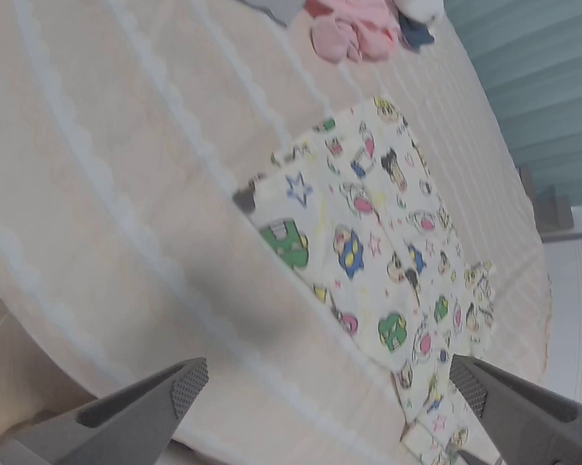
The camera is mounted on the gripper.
Prompt: Along the viewing direction, how far away is point (x=528, y=348)?
Options: 0.533 metres | 0.979 metres
Response: 0.533 metres

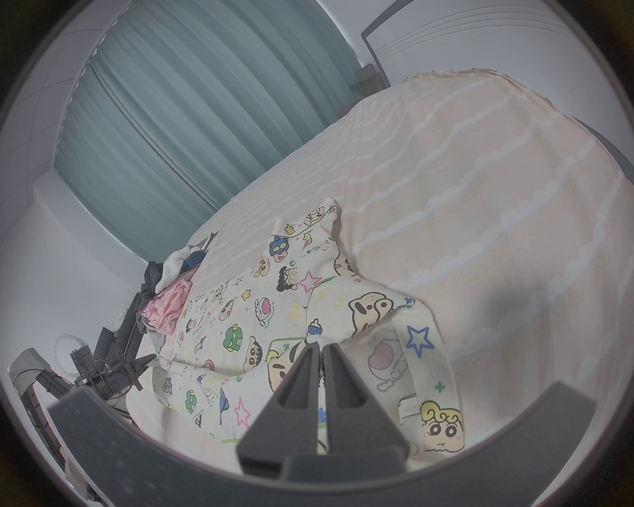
Prompt: Along the viewing direction, how far away is point (x=229, y=370)?
Options: 0.102 metres | 0.049 metres | 0.210 metres
Response: 0.210 metres

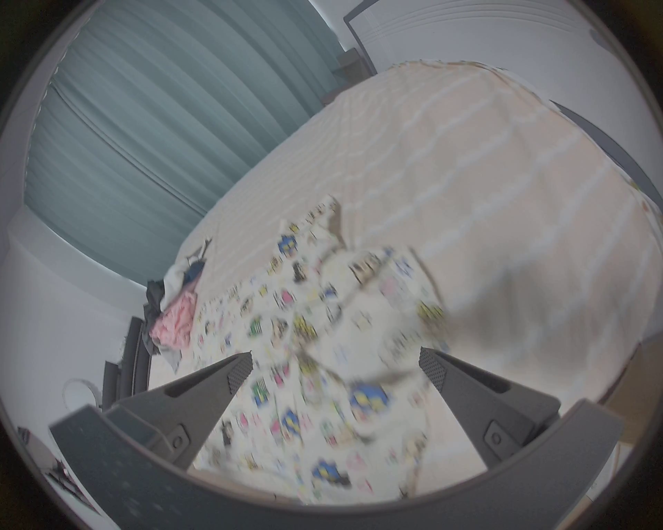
Prompt: Along the viewing direction, how far away is point (x=431, y=254)?
Options: 0.213 metres | 0.146 metres
Response: 0.213 metres

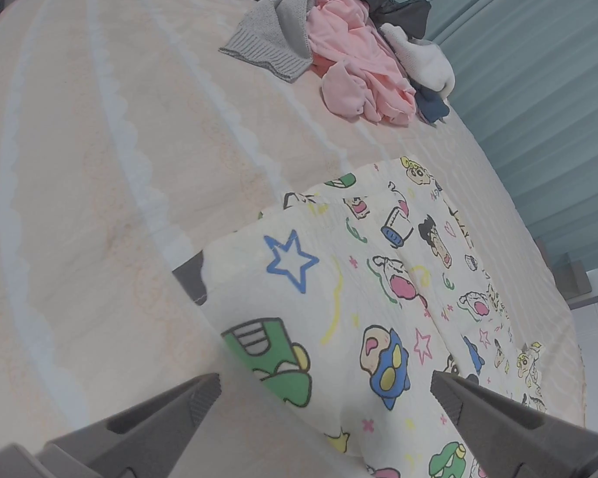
Prompt: Along the viewing direction, how far away is point (x=390, y=402)?
Options: 0.059 metres | 0.019 metres | 0.034 metres | 0.104 metres
Response: 0.104 metres

